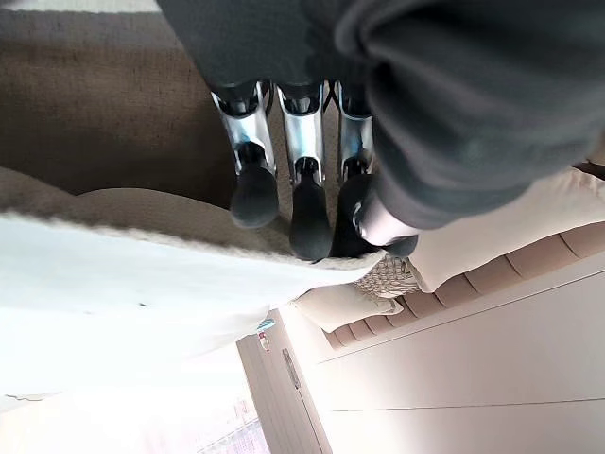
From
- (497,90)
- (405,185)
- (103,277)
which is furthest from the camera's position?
(103,277)

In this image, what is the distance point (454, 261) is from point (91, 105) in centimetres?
95.1

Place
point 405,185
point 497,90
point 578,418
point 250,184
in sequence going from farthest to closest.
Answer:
point 578,418, point 250,184, point 405,185, point 497,90

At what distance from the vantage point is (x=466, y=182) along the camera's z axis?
7.7 centimetres

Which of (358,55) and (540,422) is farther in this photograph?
(540,422)

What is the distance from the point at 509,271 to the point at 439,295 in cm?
23.5

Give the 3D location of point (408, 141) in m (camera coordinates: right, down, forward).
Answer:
(0.026, -0.026, 0.075)

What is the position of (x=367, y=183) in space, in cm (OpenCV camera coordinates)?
(2.8, -3.0, 14.2)

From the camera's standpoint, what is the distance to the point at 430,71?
0.061 meters

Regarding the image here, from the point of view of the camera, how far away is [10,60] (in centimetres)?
21.7

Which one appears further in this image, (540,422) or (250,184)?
(540,422)

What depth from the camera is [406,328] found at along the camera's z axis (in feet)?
4.003

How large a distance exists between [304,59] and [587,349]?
1221 mm

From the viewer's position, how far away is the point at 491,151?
68 mm

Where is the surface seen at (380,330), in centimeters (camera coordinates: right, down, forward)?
(31.4, 38.0, 129.5)

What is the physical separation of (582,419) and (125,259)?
52.35 inches

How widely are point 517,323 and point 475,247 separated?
12.92 inches

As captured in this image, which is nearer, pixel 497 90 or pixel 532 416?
pixel 497 90

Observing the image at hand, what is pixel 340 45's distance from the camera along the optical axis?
0.073 metres

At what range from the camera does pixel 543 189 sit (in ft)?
2.469

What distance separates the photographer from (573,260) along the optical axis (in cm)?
81.9

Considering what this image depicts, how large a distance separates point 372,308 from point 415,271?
283mm

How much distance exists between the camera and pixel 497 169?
7.2 cm
